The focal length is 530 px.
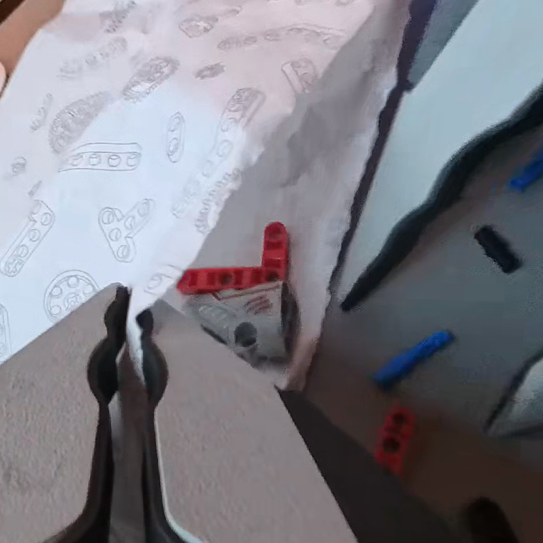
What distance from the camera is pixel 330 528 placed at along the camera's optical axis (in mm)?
72

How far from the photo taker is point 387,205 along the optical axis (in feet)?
0.534

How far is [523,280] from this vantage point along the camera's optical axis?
0.186 metres

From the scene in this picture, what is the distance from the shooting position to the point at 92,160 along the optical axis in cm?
15.0

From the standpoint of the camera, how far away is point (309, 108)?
6.11 inches

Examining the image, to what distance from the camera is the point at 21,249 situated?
14.7 centimetres

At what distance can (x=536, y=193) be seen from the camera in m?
0.203

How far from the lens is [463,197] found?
206 millimetres

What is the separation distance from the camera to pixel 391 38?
0.182 meters

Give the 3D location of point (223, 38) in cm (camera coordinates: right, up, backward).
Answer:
(-1.7, 6.6, -16.3)
